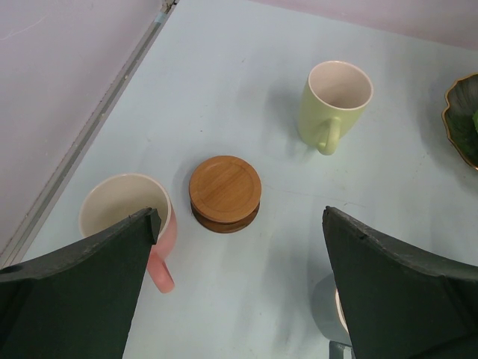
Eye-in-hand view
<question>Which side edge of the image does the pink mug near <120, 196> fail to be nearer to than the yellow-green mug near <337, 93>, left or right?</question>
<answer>right</answer>
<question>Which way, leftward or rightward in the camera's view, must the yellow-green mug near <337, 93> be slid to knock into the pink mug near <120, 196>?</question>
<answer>leftward</answer>
